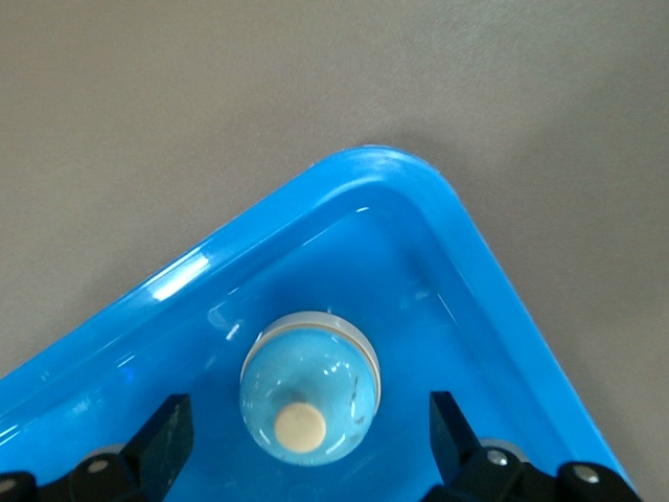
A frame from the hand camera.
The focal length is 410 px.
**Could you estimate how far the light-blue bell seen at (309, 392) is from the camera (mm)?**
It's about 156 mm away.

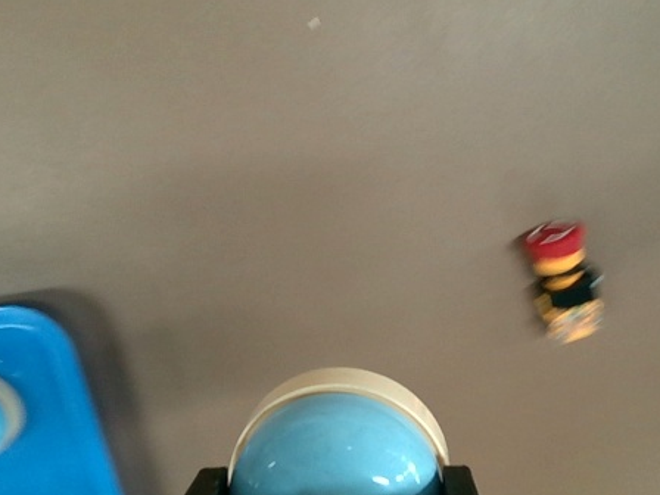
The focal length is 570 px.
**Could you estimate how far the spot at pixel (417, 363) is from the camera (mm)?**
It's about 412 mm away.

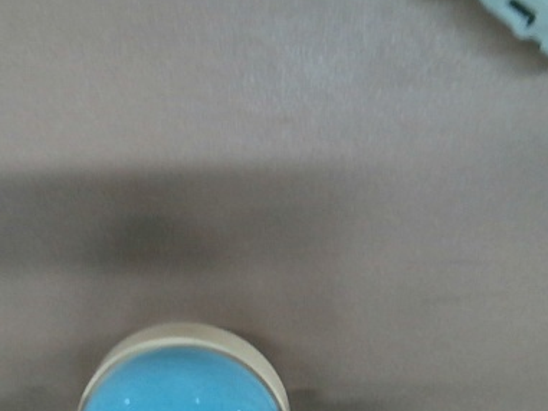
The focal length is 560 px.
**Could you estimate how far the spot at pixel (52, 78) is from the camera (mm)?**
It's about 153 mm away.

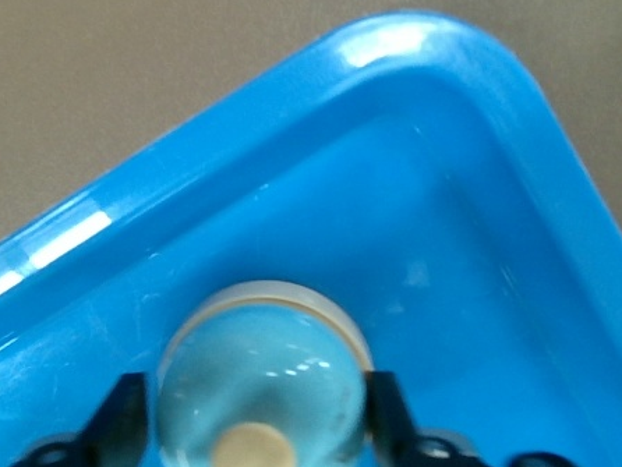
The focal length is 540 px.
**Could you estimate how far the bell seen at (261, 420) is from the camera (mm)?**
It's about 131 mm away.

